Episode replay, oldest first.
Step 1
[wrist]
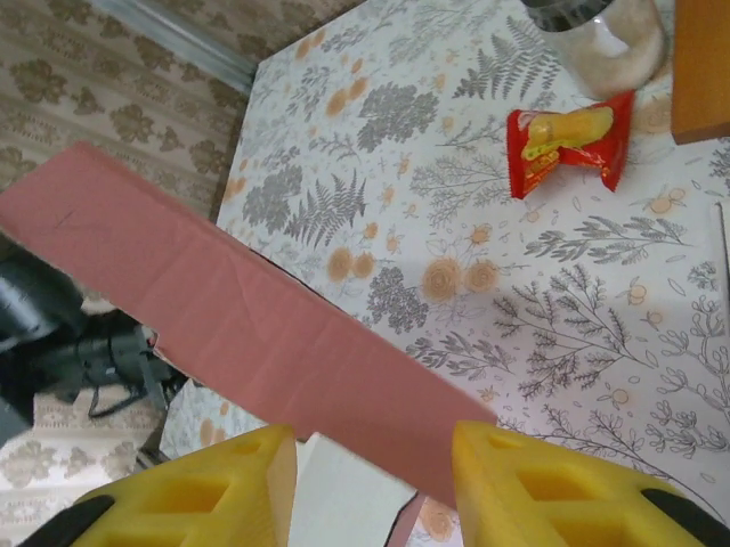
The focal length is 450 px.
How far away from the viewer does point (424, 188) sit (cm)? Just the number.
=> 45
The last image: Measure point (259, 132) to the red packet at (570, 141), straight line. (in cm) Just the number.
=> 57
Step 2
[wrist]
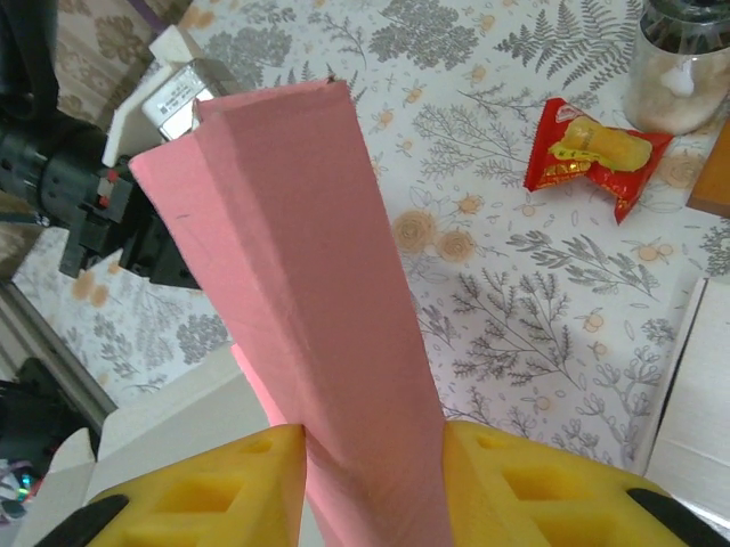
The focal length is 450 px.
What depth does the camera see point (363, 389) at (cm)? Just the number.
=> 8
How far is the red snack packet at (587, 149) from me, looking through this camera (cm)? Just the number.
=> 32
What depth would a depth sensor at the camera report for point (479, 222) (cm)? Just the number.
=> 37
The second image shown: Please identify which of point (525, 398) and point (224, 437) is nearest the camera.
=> point (224, 437)
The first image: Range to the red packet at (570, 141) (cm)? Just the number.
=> 31
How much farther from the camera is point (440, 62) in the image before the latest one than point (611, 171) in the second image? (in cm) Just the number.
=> 18
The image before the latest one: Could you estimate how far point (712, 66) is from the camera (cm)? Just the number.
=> 28
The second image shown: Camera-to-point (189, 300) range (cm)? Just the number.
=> 48
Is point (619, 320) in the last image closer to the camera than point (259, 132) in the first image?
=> Yes.
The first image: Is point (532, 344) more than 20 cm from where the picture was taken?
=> Yes.
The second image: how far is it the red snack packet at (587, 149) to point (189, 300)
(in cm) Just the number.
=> 40
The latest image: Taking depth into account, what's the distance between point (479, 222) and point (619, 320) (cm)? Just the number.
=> 13
